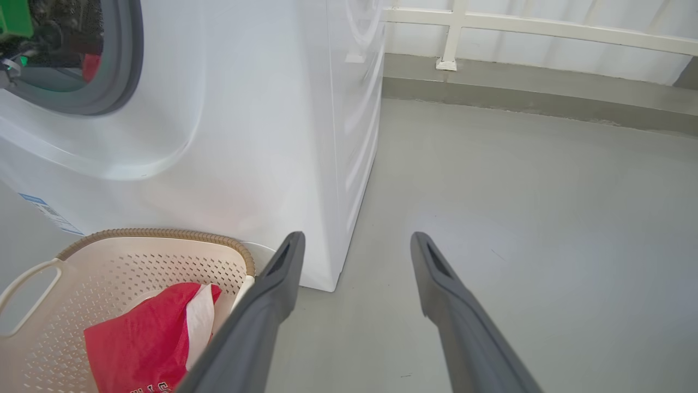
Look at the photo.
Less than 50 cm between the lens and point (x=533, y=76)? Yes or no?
No.
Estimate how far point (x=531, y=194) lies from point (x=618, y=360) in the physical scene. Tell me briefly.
I'd say 38.0 cm.
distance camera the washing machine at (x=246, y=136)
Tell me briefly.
Approximately 24.4 cm.
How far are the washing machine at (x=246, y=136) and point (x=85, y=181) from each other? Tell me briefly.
Straight line: 30.3 cm.
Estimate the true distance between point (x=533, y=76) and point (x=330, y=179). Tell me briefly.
I get 106.5 cm.
